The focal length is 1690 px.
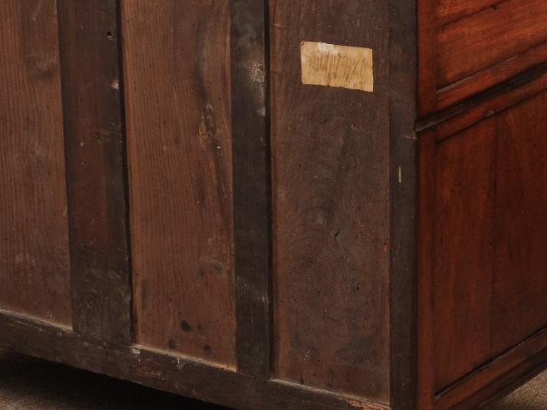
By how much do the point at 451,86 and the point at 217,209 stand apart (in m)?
0.39

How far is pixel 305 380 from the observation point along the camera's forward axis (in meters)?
2.32

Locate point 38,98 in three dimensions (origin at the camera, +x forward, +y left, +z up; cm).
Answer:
(245, 34, 15)

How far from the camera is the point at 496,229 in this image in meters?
2.32

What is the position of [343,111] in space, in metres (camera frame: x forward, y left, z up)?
(2.16, -0.09, 0.12)

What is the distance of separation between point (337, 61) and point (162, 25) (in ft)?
0.92

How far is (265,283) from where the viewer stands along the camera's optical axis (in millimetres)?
2307

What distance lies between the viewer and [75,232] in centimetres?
248

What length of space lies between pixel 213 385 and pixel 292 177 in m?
0.35

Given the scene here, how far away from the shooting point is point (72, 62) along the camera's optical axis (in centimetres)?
239

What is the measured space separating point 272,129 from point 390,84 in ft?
0.71

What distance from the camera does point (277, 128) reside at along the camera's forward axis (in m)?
2.23

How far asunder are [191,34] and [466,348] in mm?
567

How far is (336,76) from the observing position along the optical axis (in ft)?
7.05

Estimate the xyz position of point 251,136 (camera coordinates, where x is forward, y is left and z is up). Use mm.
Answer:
(2252, 30, 91)

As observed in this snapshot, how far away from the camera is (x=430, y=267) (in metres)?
2.18

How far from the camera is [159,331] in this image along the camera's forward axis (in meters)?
2.44

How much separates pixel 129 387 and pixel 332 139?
0.84 metres
